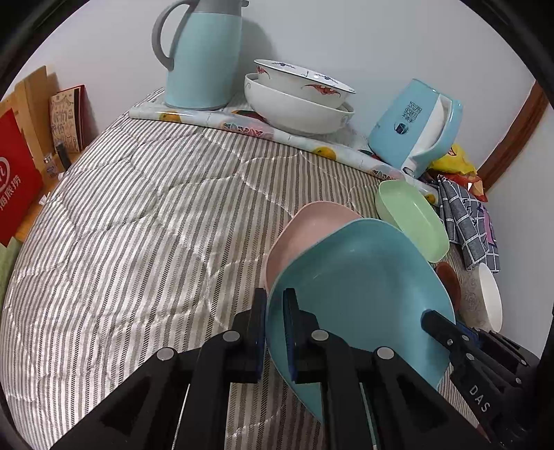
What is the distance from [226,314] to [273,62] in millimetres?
426

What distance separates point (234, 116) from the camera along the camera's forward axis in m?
0.283

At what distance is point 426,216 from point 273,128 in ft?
0.961

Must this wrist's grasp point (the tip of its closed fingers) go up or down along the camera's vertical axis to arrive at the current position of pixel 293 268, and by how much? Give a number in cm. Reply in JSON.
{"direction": "up", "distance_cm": 1.8}

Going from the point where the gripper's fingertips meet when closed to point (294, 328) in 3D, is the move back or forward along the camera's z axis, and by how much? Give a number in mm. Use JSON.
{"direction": "back", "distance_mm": 46}

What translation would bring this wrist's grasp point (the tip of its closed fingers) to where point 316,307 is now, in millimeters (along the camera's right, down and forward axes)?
(29, 10, 4)

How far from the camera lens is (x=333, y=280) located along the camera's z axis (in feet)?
0.475

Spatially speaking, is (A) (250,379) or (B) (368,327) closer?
(A) (250,379)

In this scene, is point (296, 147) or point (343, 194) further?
point (296, 147)

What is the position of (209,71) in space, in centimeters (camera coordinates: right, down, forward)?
(-10.1, -26.7, 24.5)

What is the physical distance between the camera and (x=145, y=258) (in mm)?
160

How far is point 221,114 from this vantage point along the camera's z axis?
0.273m

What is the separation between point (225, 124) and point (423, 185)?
0.370 meters

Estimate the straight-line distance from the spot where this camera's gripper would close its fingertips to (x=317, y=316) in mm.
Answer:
33

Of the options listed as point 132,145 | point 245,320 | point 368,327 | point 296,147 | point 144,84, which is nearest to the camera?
point 245,320

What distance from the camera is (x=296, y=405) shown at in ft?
0.426

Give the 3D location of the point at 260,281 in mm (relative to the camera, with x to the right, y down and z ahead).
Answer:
(-11, 35, 181)

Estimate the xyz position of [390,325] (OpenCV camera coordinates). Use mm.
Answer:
(93, 68, 141)

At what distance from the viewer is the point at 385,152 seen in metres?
0.352

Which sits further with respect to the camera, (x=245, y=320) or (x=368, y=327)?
(x=368, y=327)

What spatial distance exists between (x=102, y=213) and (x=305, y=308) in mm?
213

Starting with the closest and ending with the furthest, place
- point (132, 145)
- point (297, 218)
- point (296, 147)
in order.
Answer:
1. point (297, 218)
2. point (132, 145)
3. point (296, 147)

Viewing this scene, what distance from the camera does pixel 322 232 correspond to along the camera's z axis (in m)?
0.205

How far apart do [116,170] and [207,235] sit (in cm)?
15.6

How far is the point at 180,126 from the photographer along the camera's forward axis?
0.268 metres

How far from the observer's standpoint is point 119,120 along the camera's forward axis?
0.814 feet

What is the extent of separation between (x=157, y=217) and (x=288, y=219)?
13.6 centimetres
